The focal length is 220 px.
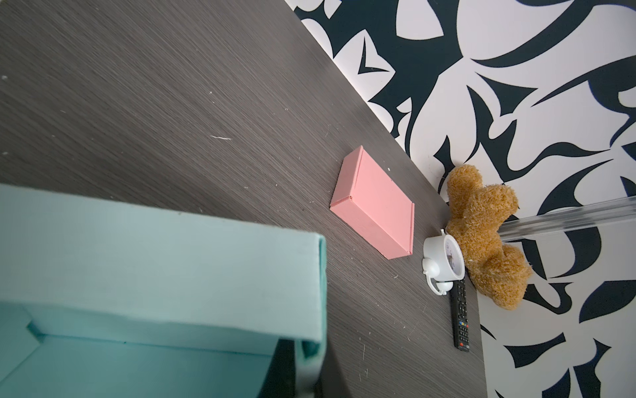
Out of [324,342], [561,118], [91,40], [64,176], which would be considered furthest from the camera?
[561,118]

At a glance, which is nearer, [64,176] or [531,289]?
[64,176]

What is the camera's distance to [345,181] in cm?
32.7

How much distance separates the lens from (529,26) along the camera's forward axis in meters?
0.392

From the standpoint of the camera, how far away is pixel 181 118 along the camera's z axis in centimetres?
23.7

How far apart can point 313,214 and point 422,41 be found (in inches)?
15.90

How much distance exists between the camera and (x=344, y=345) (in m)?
0.269

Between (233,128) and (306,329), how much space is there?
0.256 m

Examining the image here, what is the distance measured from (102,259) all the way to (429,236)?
0.534 m

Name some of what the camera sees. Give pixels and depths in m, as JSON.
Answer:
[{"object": "blue paper box", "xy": [137, 248], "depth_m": 0.061}]

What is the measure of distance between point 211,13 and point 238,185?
0.241 m

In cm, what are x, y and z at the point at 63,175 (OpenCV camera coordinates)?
(-18.6, -1.8, 17.0)

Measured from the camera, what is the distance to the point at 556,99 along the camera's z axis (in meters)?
0.450

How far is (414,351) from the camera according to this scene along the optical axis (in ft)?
1.112

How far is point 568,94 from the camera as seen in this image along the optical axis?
0.442 m

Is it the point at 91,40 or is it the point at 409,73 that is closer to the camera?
the point at 91,40

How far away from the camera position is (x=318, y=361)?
0.061 meters

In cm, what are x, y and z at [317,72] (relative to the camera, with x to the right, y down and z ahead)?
(2.1, -22.6, 42.0)
